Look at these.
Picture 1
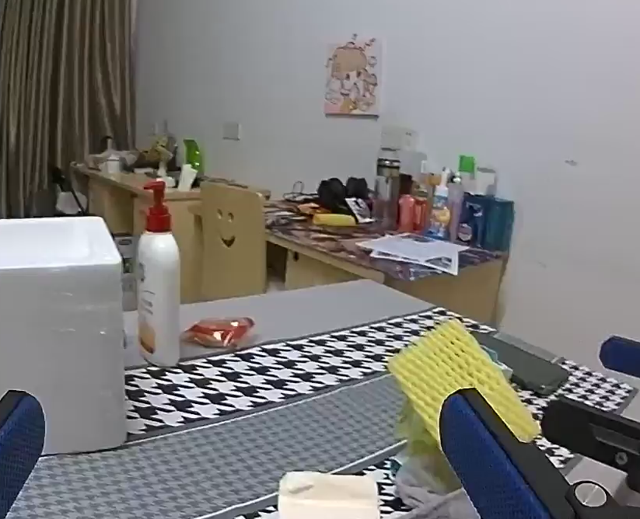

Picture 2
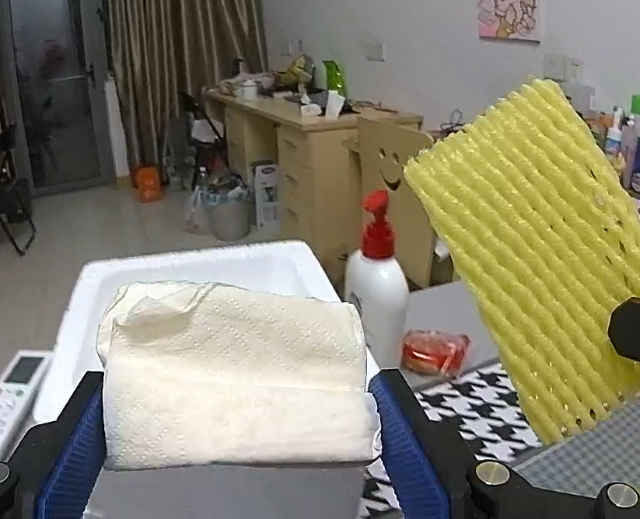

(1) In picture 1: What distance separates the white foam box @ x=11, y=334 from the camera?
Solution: 0.28 m
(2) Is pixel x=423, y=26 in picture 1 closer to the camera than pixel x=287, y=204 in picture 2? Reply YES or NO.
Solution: YES
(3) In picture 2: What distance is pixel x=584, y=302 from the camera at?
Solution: 0.14 m
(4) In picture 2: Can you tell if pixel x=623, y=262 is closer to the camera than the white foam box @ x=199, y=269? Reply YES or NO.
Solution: YES
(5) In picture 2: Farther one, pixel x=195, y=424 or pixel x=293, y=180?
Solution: Pixel x=293, y=180
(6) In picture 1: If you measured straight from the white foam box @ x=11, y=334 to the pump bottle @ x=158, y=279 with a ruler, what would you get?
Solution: 0.20 m
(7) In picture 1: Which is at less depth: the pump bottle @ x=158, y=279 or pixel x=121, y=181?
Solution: The pump bottle @ x=158, y=279
